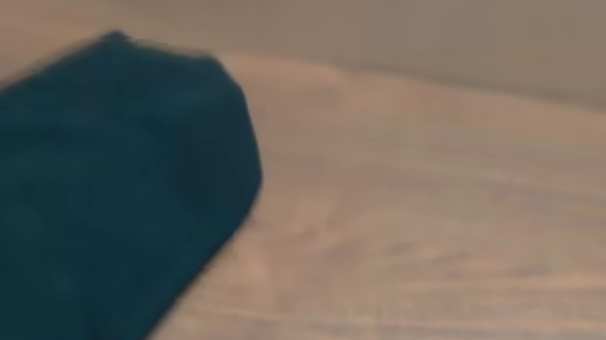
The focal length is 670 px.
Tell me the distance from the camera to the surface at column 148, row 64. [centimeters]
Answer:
54.5
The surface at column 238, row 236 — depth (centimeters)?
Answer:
40.0
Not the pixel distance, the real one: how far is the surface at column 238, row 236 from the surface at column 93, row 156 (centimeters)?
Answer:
11.2
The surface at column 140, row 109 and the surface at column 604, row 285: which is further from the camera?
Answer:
surface at column 140, row 109
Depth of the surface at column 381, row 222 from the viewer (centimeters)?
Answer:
42.3
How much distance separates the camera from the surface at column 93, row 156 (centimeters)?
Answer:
43.6
